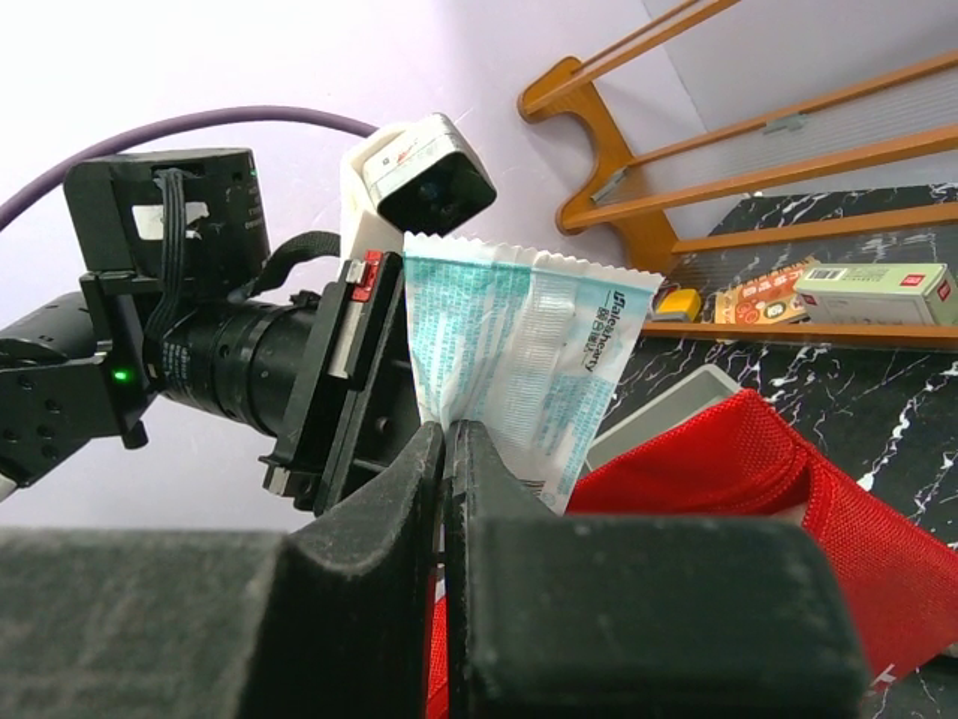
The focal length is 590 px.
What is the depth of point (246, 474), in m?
0.639
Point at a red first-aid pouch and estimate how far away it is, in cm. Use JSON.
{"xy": [734, 463], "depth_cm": 15.8}
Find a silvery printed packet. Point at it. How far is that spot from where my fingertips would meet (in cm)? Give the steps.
Where the fingertips would meet: pixel (448, 431), depth ≈ 14.9 cm
Silvery printed packet: pixel (524, 336), depth ≈ 13.2 cm
Ahead = object depth − fingertip depth = 13.2 − 14.9 = -1.7 cm
Right of the fingertips ≈ 1.8 cm
Down from the fingertips ≈ -2.3 cm
Total distance = √(ahead² + right² + down²) = √((-1.7)² + 1.8² + (-2.3)²) = 3.4 cm
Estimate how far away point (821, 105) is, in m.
0.525
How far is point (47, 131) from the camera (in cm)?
50.7
